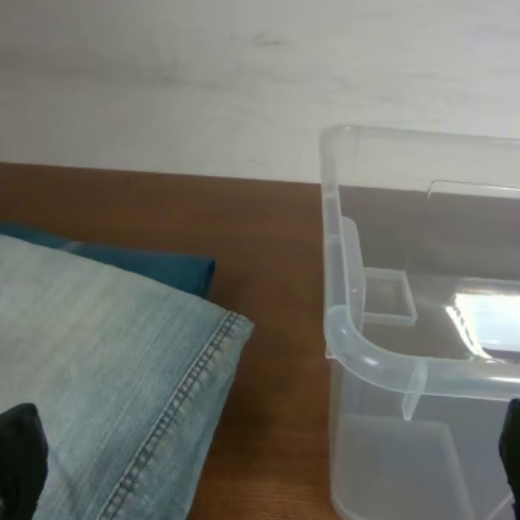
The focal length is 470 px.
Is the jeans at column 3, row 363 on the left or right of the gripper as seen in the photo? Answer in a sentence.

For the jeans at column 3, row 363, it's left.

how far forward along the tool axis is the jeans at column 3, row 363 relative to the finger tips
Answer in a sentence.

It's 11.2 centimetres.

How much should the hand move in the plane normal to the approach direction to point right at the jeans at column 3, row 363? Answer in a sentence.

Move the gripper 13.3 centimetres left and 7.4 centimetres down.

